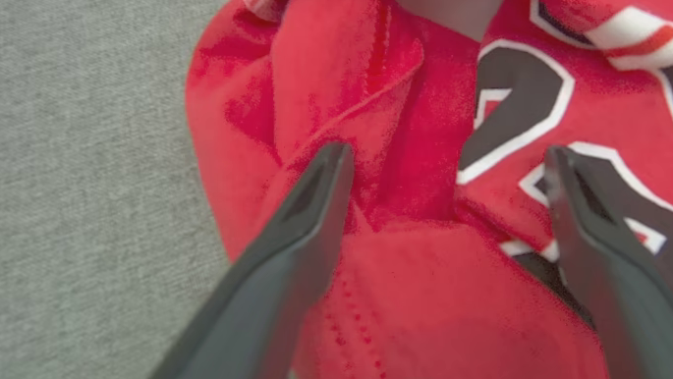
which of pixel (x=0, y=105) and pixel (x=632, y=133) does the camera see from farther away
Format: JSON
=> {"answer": "pixel (x=0, y=105)"}
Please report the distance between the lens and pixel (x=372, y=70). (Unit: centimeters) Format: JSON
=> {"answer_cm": 11.6}
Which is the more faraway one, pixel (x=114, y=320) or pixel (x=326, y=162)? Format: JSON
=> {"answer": "pixel (x=114, y=320)"}
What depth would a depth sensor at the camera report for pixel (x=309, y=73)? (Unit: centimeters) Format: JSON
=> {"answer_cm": 11.4}
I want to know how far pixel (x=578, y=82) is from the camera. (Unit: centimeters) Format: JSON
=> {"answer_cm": 10.4}
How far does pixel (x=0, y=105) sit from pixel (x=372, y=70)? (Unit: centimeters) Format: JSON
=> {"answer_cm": 10.4}
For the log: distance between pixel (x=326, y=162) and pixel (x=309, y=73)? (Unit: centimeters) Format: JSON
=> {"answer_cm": 2.8}
